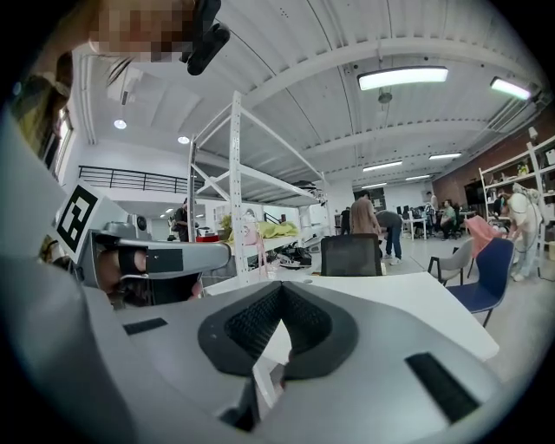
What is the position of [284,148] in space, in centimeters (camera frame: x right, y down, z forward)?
(3.4, -66.9, 119.0)

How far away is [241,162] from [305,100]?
1.45 metres

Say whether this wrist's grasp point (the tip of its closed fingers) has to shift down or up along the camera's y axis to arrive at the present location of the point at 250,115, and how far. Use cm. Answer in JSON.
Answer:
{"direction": "up", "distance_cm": 73.4}

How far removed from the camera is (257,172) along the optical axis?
73.7 cm

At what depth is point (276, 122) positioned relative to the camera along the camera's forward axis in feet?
6.79

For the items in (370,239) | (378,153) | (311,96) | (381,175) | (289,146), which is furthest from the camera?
(381,175)

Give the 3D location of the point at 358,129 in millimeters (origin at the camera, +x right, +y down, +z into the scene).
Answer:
(1642, -1865, 2237)

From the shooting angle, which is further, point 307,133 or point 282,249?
point 307,133

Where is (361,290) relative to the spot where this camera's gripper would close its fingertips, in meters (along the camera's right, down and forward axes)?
(0.402, 0.309, 0.433)

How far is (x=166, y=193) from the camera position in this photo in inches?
190.66

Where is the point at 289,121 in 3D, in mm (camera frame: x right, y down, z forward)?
(142, -1733, 2065)

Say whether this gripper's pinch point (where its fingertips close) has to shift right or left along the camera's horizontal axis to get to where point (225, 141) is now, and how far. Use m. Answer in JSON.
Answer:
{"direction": "left", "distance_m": 0.466}

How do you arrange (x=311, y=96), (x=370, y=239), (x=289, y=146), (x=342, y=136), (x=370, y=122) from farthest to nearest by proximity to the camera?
(x=342, y=136) → (x=370, y=122) → (x=311, y=96) → (x=289, y=146) → (x=370, y=239)

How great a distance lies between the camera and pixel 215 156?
3.771ft

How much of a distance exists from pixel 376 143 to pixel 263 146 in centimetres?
326.3

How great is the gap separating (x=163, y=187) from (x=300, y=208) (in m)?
6.42

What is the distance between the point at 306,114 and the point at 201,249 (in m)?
2.58

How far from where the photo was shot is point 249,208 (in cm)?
462.3

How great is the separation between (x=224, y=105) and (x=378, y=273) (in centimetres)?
262.2

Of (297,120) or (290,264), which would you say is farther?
(297,120)

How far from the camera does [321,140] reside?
2.68 m

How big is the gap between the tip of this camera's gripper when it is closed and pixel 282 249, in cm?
162.1

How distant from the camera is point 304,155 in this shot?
305.0 cm

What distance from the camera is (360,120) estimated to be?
1936 mm

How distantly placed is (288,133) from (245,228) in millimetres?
2490

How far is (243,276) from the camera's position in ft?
1.88

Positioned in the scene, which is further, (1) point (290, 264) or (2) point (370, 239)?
(1) point (290, 264)
